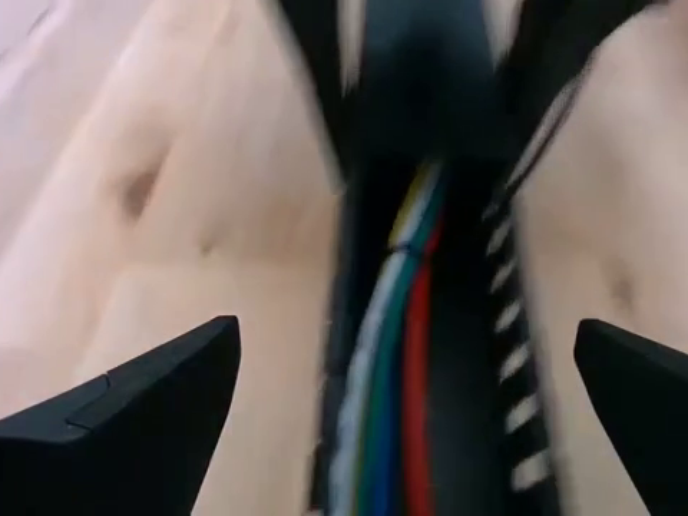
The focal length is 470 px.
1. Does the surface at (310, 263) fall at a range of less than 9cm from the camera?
No.
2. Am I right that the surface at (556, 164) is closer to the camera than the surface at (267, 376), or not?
No.
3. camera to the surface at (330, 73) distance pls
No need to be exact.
Maybe 15cm.
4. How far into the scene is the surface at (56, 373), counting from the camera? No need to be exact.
I'd estimate 15cm.
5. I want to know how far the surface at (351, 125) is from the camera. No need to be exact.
15cm, roughly.
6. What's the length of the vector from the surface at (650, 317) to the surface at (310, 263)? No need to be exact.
That's roughly 12cm.
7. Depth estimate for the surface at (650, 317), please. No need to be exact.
Maybe 16cm.
